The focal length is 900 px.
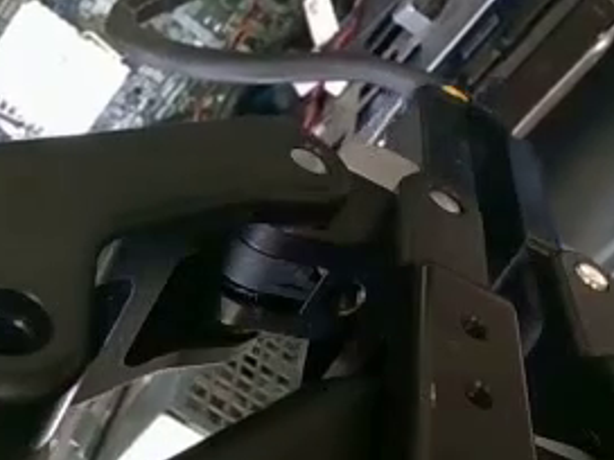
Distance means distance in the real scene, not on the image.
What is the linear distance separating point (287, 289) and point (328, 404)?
0.025 m

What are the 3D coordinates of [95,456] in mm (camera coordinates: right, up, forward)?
(-61, -67, 279)

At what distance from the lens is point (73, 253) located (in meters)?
0.083

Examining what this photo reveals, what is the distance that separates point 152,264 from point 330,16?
0.205 metres

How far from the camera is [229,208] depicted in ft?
0.327

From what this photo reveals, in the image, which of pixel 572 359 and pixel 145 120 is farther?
pixel 145 120

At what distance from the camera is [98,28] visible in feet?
1.151

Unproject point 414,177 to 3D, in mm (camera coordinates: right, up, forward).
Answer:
(15, 7, 123)

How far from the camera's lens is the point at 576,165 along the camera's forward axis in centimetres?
27.5

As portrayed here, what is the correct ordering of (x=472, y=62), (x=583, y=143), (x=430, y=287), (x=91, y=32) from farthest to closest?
(x=91, y=32) → (x=583, y=143) → (x=472, y=62) → (x=430, y=287)

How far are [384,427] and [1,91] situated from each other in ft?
1.029

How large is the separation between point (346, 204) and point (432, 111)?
1.63 inches

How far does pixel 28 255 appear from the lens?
81mm

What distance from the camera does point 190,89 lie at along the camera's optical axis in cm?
35.4

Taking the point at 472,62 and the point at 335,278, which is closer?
the point at 335,278

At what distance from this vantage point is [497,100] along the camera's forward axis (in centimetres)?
21.3

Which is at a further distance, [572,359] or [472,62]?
[472,62]

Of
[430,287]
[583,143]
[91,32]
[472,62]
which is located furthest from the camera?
[91,32]

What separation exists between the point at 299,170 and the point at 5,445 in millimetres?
49

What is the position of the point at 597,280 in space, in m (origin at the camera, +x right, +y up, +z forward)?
(0.041, -0.007, 0.123)

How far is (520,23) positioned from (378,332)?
12.9cm

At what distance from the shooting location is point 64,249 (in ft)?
0.274

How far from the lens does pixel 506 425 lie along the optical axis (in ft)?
0.268
